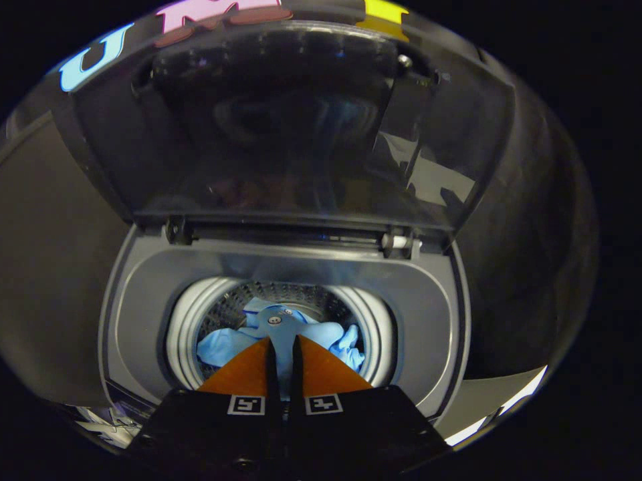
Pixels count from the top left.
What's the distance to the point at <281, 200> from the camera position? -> 7.5 in
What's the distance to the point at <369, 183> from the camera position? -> 7.0 in
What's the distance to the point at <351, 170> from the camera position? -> 6.6 in
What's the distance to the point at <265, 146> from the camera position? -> 5.6 in
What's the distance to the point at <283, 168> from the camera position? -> 6.4 in
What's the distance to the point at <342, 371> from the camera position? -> 3.8 in
